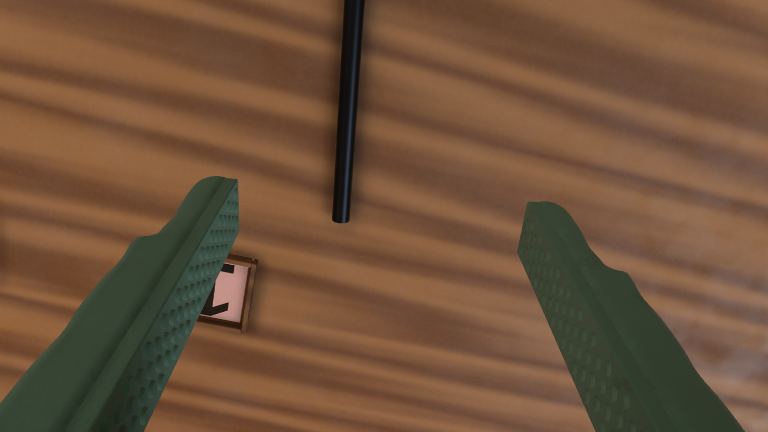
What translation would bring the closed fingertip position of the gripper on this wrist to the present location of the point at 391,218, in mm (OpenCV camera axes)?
(6, 2, 228)

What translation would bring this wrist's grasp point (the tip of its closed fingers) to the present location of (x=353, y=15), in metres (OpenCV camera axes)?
(-0.016, -0.112, 0.161)

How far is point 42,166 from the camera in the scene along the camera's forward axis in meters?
0.381

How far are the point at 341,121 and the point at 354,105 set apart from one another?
13 mm

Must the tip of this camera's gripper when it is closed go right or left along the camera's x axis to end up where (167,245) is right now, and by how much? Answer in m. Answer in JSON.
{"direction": "left", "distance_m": 0.045}

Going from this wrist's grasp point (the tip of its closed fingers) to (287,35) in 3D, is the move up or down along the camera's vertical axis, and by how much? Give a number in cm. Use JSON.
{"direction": "up", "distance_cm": 10.6}

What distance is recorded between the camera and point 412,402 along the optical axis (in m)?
0.466

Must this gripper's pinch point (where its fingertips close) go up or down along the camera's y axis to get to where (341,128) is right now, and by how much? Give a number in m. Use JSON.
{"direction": "up", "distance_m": 0.053}

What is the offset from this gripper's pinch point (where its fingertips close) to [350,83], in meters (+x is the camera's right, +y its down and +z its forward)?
(-0.019, -0.078, 0.178)

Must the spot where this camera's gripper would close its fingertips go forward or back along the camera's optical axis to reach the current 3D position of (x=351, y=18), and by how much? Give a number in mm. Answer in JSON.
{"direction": "forward", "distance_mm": 162}

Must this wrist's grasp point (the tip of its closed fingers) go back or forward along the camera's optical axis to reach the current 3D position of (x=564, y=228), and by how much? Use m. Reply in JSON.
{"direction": "back", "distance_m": 0.019}

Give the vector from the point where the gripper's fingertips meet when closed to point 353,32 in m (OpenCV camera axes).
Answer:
(-0.017, -0.104, 0.165)

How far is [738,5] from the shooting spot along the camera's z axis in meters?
0.338

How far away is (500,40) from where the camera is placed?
0.347 metres

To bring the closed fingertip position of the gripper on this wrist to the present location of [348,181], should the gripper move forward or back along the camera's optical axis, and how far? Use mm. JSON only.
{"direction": "forward", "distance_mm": 205}

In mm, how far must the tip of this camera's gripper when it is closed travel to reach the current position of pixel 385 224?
230

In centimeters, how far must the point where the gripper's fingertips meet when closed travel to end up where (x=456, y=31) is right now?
21.1

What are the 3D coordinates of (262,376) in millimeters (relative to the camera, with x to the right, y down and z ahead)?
(-94, 124, 455)

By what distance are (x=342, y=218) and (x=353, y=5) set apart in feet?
0.433
